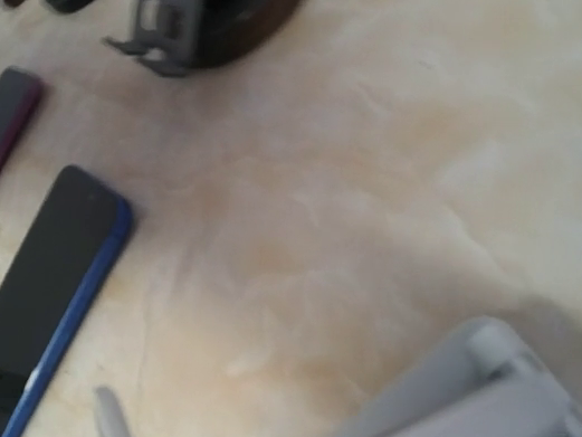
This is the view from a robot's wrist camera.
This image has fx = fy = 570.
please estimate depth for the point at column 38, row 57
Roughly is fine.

about 39 cm

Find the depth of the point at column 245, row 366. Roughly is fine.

about 19 cm

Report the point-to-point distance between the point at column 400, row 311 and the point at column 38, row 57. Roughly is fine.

about 34 cm

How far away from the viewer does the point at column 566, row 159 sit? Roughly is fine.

about 16 cm

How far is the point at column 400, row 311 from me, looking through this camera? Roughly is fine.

about 17 cm

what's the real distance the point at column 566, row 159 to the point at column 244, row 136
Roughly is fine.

about 13 cm

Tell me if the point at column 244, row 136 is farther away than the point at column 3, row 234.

no

